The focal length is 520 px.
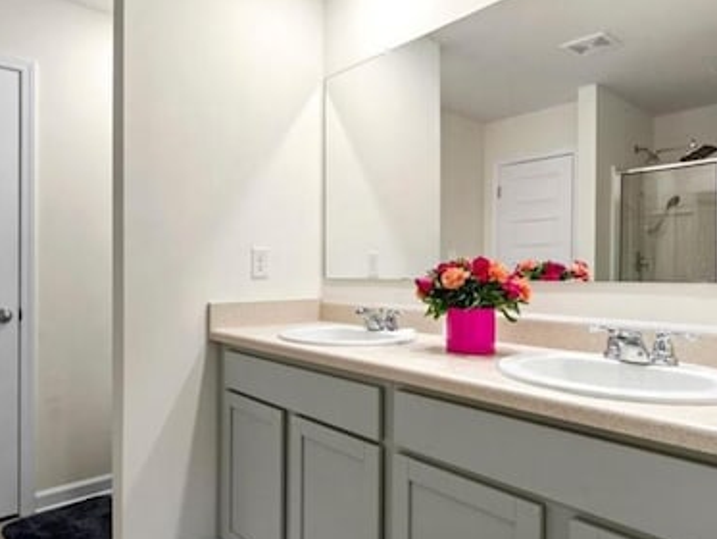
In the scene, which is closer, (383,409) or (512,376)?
(512,376)

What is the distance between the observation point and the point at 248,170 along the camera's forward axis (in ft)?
6.74

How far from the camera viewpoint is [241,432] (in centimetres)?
180

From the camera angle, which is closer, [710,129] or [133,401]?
[710,129]

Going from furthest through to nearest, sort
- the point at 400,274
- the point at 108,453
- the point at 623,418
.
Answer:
the point at 108,453 > the point at 400,274 > the point at 623,418

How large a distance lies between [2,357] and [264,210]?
1.34 meters

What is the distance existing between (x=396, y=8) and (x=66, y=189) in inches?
65.9

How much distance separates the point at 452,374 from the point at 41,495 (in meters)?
2.13

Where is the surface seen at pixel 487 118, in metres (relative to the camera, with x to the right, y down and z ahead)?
(0.42, -0.51, 1.81)

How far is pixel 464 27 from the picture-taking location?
1.83 meters

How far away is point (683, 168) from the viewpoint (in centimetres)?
141

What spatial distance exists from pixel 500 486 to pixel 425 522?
0.77ft

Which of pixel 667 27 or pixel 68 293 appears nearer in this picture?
pixel 667 27

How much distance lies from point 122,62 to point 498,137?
4.24ft

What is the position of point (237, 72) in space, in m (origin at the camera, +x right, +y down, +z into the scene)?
(-0.48, -0.77, 2.02)

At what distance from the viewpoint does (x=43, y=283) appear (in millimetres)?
2287

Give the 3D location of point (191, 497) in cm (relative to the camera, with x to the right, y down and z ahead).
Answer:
(-62, 84, 186)

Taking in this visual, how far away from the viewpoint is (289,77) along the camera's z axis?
2.20 metres

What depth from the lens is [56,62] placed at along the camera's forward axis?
7.69ft

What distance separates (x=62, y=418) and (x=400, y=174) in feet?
6.26

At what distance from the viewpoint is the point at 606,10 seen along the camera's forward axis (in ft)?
5.09

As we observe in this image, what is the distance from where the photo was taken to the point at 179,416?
184 cm

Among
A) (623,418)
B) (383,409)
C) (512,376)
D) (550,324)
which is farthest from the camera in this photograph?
(550,324)
